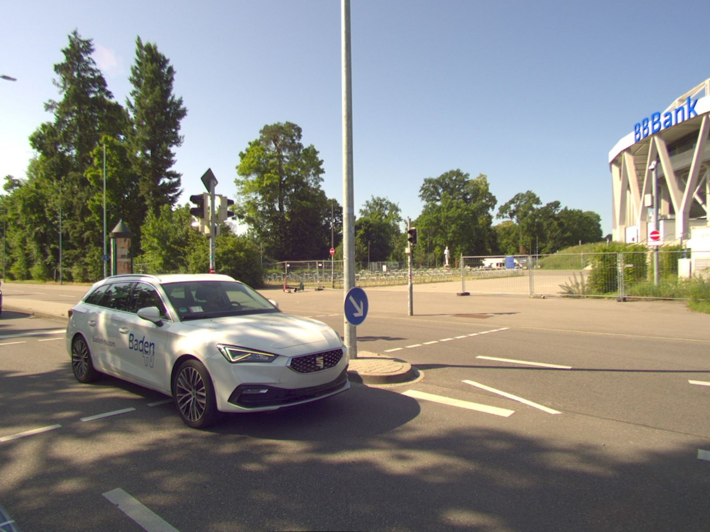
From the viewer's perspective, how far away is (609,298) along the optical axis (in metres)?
20.3

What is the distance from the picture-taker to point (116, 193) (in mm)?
45808

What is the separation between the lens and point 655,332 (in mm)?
11689

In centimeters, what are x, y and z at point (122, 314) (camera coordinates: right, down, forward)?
(-268, 54, 489)

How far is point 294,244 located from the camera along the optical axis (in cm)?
6086

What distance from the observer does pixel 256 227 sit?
5942 cm

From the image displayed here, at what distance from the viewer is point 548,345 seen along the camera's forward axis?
935 cm

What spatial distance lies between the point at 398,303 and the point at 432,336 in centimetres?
1031

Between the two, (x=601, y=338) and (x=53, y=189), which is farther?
(x=53, y=189)

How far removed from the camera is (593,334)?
11.4 meters

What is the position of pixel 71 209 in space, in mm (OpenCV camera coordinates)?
(-35213, -6884, 52379)

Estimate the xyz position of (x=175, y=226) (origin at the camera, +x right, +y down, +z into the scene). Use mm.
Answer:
(-14813, -3177, 35499)

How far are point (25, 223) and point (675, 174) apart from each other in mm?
103003

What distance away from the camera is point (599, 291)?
2167 centimetres

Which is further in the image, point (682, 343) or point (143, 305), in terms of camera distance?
point (682, 343)

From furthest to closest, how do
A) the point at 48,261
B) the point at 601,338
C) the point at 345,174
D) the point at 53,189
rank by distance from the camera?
the point at 48,261
the point at 53,189
the point at 601,338
the point at 345,174

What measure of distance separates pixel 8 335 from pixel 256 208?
162 feet

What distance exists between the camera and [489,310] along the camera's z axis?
1721 centimetres

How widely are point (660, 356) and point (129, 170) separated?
48.9 metres

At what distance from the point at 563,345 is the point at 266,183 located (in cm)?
5098

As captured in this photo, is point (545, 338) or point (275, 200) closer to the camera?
point (545, 338)

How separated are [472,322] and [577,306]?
6.25 meters

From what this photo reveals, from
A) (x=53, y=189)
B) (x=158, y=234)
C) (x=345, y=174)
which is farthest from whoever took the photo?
(x=53, y=189)
